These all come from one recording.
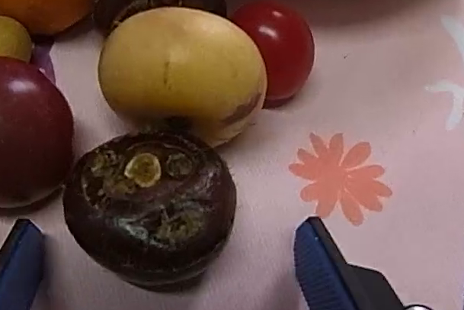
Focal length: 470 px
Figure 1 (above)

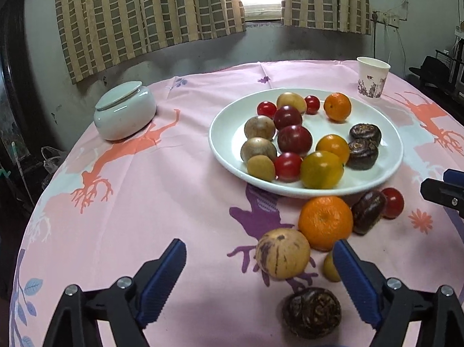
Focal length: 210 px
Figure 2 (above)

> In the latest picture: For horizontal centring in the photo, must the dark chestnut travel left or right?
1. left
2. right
1
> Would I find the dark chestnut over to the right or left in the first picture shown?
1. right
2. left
2
